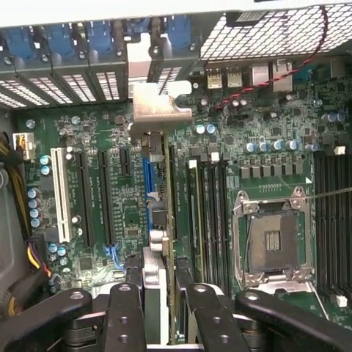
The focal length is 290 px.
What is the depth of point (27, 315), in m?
0.09
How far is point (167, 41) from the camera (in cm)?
15.8
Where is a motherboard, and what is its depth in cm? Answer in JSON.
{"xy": [256, 147], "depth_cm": 27.2}
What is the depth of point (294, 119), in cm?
27.3
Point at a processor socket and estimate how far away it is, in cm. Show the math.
Location: (272, 238)
Edge pixels: (233, 242), (310, 239)
Span in pixels = sqrt((310 - 233)^2 + (242 - 239)^2) = 77 px
Real span: about 7.8 cm
Depth = focal length * real span / span in pixels = 290 * 7.8 / 77 = 29.4 cm
